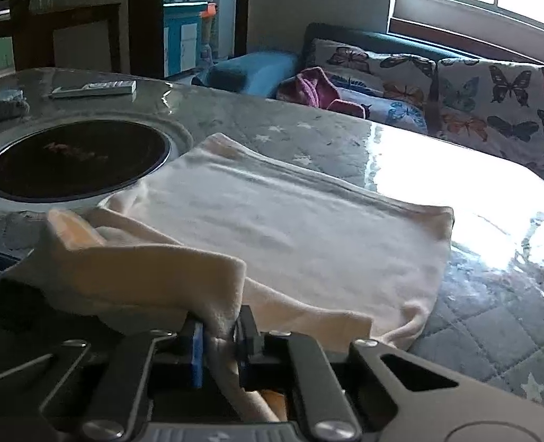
How far off is the surface at [188, 286] from the surface at [471, 34] in millimetres? Tell me briefly.
=> Best guess: 2653 mm.
How far off is the surface at [321, 318] from the surface at [416, 166] in millimetres? Tell me briefly.
=> Best guess: 340 mm.
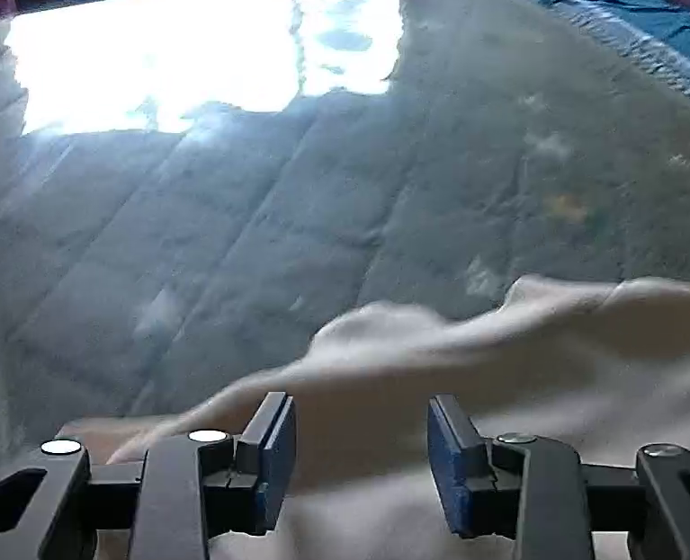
How far off is the surface at [6, 41] from the surface at [390, 98] in millimetres? Tell me briefly.
=> Best guess: 259 mm.
How far off is the surface at [132, 45] from the surface at [613, 2] in millimetres? Tell me briefly.
=> Best guess: 1601 mm.
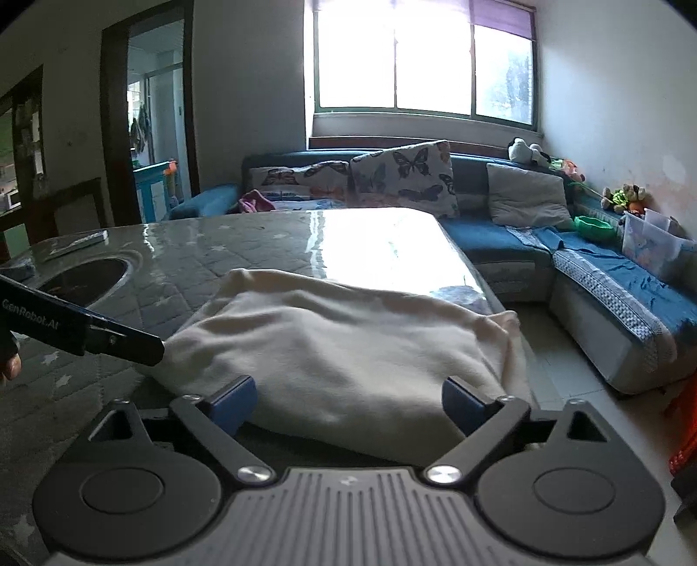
How far off is the surface at [364, 374] from the surface at [269, 147] in millimetres? Tell me briefly.
=> Best guess: 2071 mm.
How far off is the surface at [262, 417] from the surface at [590, 203] in millimetres? Tell me briefly.
=> Best guess: 2352 mm.
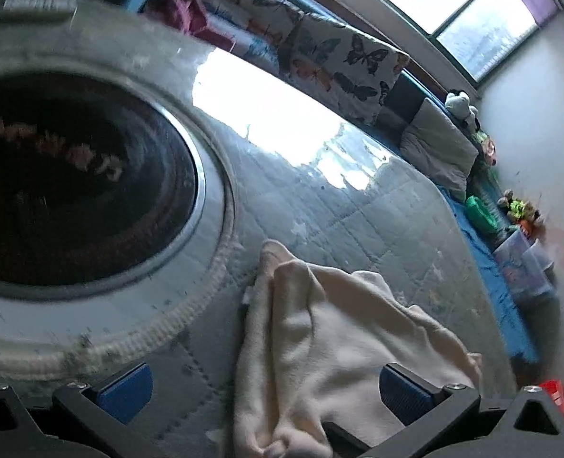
How far off is the surface at [87, 220] from the surface at [62, 319] in millimetres? Tell me briefly.
=> Best guess: 68 mm.
How far off is the surface at [471, 186] from the surface at [473, 224] in millimetres? Tell me briefly.
=> Best guess: 439 mm.
